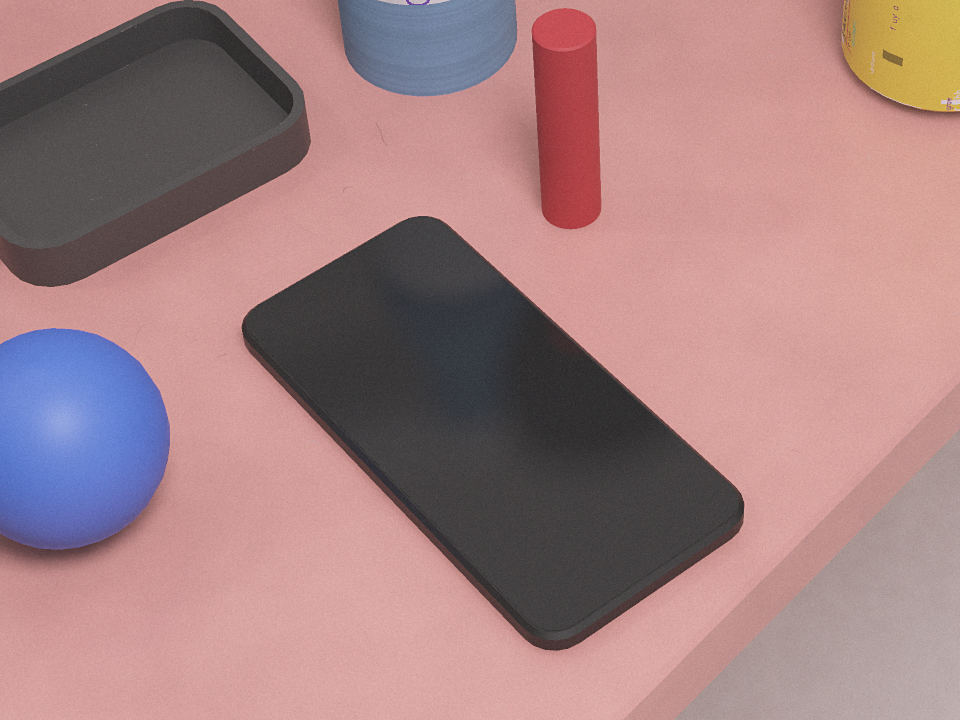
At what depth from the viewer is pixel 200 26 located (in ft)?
2.642

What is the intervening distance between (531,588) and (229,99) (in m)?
0.231

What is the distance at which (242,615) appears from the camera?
654 millimetres

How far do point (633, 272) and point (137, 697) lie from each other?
206mm

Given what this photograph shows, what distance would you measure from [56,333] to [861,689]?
939mm

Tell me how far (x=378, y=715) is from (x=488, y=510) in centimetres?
6.9

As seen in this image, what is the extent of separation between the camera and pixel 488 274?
722 millimetres

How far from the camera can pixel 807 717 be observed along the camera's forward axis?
1479 millimetres

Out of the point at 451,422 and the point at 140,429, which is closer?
the point at 140,429

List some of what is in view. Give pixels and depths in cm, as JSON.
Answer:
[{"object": "phone", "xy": [494, 431], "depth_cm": 68.1}, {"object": "ball", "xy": [76, 438], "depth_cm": 63.0}]

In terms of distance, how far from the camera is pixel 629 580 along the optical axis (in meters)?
0.644

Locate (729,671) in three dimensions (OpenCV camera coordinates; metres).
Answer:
(0.160, 0.200, 1.504)

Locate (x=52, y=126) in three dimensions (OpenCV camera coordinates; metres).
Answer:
(-0.143, -0.078, 0.786)

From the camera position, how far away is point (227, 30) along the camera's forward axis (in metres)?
0.793

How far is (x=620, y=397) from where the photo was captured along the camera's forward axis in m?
0.687

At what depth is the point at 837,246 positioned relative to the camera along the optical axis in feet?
2.403

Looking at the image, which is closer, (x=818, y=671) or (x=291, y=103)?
(x=291, y=103)
